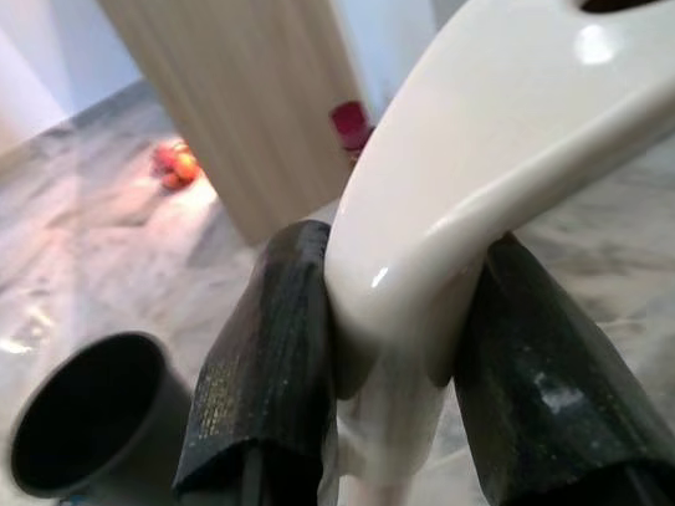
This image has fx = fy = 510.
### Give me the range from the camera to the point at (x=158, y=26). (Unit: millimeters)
1028 millimeters or so.

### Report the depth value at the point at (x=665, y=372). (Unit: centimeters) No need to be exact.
84 centimeters.

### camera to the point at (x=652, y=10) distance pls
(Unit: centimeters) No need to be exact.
8 centimeters from the camera.

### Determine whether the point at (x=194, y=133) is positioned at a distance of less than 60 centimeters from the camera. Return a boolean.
false

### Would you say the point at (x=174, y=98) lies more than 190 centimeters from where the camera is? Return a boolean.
false

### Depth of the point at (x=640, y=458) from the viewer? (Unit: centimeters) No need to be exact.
Close to 9 centimeters.

